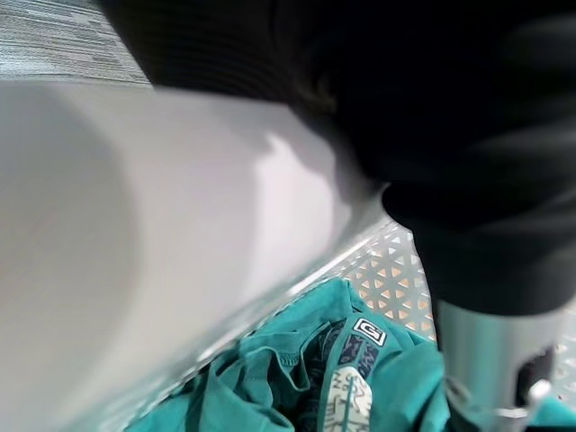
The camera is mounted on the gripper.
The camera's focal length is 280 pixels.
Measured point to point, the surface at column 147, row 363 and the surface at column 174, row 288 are 2.0 cm apart.
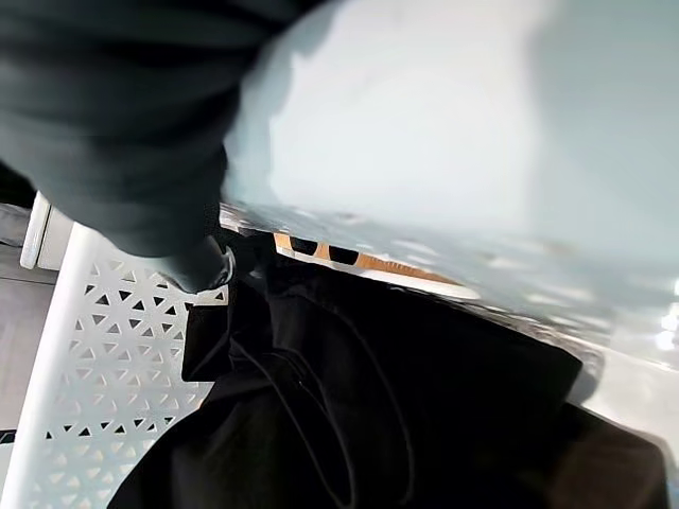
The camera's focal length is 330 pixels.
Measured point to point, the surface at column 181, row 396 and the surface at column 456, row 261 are 19.9 cm apart.
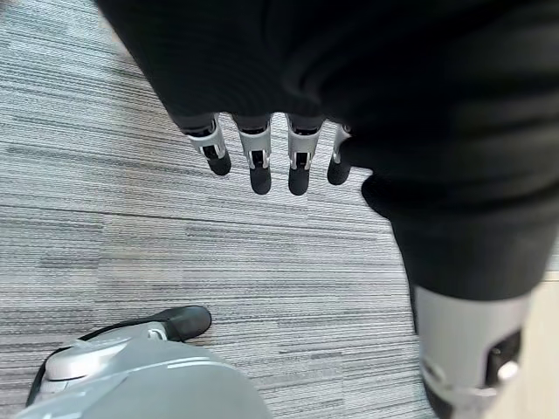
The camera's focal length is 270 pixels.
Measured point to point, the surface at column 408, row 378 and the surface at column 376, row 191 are 77.4 cm apart.
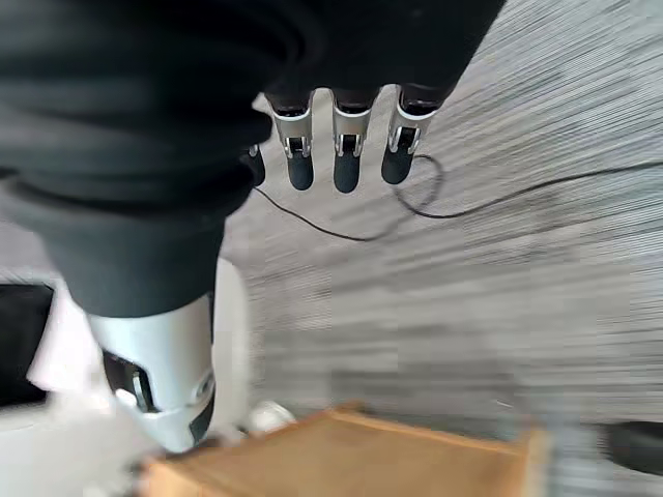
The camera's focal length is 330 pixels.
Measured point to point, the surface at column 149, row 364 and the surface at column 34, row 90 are 4.7 cm apart.
